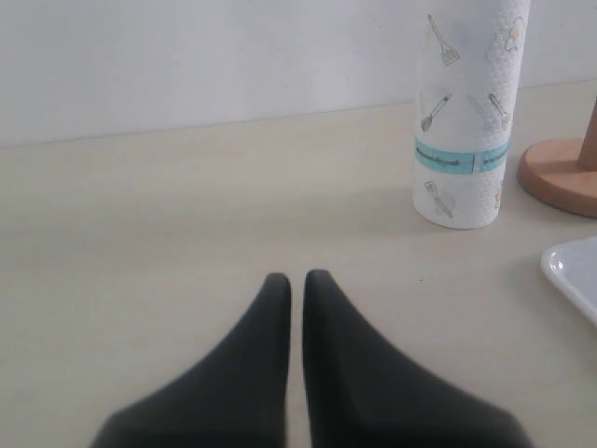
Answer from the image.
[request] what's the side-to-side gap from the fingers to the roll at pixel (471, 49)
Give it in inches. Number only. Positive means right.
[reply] +4.9
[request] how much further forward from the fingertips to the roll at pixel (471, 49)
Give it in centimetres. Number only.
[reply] 25.4
